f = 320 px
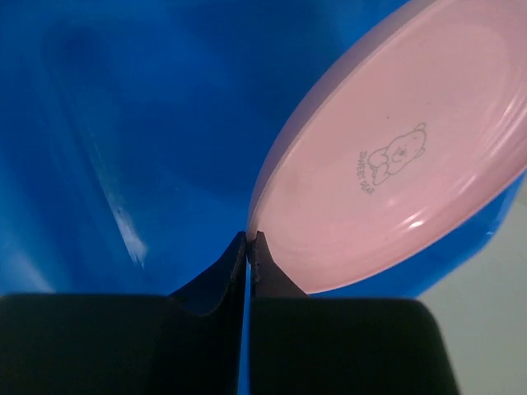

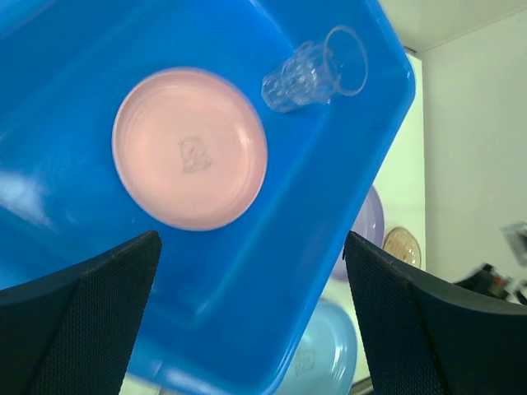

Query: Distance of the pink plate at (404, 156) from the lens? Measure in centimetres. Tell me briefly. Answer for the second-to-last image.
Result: 17.4 centimetres, roughly.
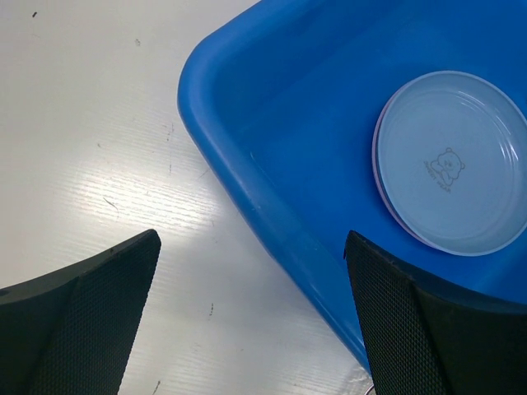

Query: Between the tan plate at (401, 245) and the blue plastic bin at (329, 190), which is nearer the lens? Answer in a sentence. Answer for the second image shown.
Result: The blue plastic bin is closer to the camera.
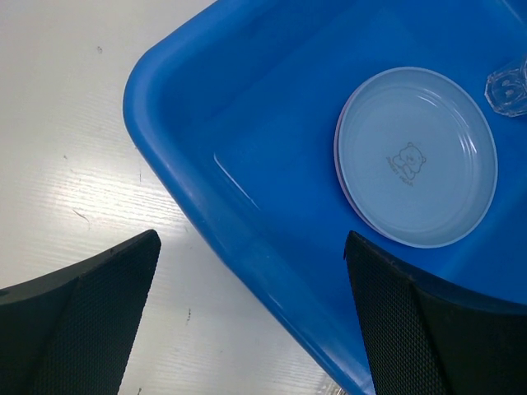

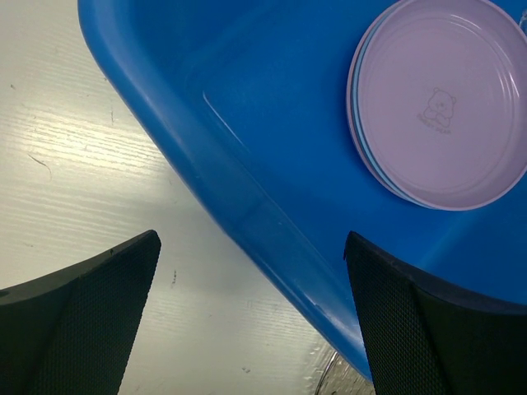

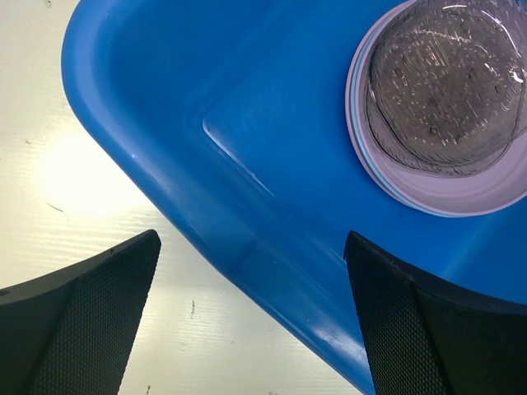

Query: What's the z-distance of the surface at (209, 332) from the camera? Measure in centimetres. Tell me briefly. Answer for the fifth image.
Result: Roughly 30.3 centimetres from the viewpoint.
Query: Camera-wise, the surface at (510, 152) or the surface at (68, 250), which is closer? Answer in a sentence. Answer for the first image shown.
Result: The surface at (510, 152) is closest.
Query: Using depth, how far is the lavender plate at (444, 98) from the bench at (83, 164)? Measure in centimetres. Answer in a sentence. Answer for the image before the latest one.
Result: The distance is about 33.8 centimetres.
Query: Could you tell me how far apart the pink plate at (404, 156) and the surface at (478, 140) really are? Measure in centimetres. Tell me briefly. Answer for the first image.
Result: Close to 5.3 centimetres.
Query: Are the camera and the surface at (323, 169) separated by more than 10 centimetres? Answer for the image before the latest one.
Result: yes
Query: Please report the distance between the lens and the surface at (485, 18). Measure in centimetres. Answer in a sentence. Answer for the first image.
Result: The camera is 11.9 centimetres from the surface at (485, 18).
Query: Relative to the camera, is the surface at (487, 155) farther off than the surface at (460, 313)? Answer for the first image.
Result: no
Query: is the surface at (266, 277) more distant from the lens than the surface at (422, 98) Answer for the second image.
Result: no
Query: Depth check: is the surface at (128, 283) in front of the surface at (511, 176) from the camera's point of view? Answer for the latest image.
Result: yes
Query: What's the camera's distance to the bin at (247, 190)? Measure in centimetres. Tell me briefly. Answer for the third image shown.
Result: Roughly 19.3 centimetres.
